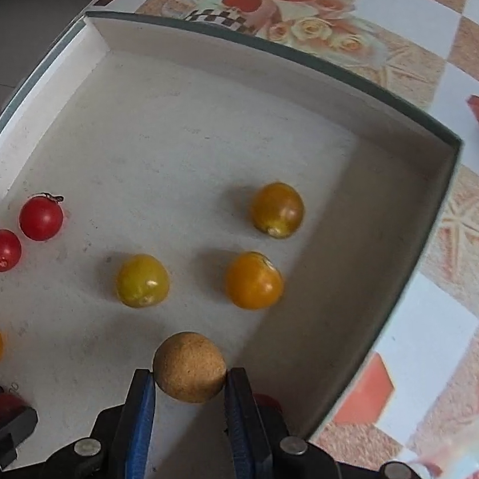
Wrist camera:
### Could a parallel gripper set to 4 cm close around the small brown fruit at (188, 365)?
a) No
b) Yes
b

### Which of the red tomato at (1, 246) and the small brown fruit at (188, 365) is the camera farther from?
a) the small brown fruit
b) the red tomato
b

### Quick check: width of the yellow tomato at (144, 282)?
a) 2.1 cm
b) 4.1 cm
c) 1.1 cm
a

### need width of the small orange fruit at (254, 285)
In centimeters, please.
2.0 cm

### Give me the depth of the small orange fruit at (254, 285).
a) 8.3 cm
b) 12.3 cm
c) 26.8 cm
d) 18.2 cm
b

